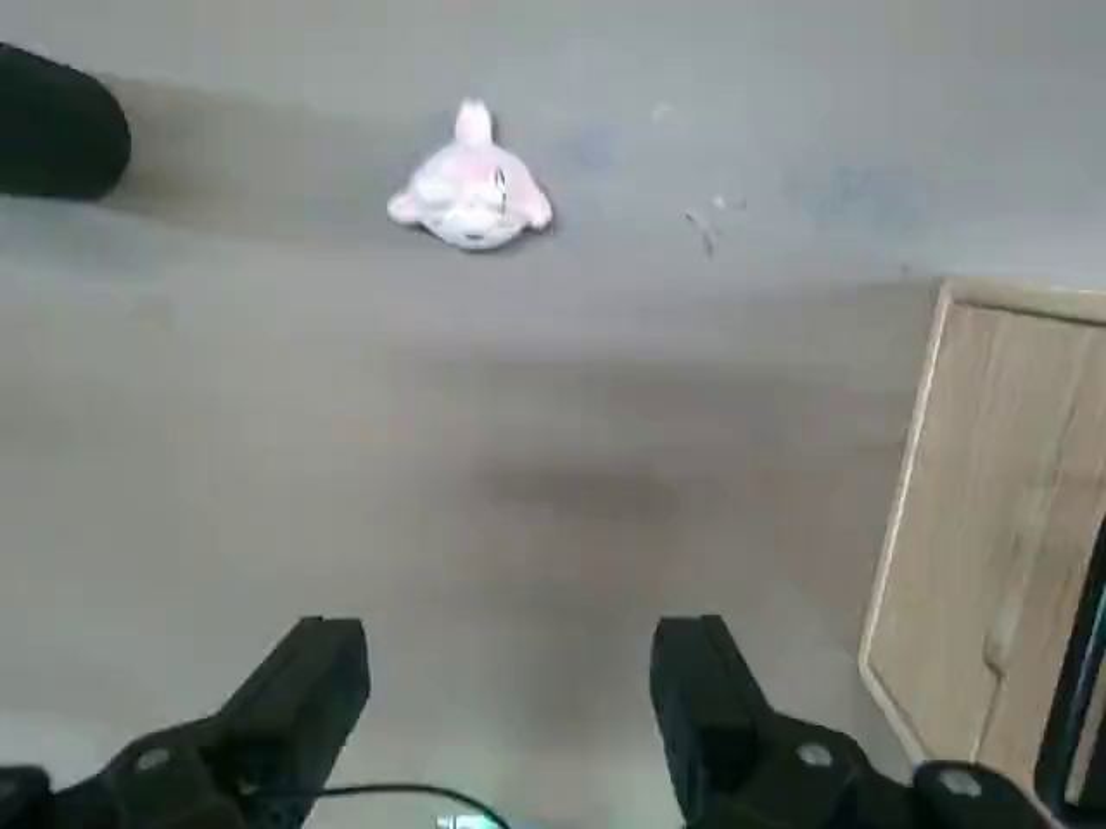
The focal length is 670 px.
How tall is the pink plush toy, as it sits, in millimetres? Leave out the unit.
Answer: 76
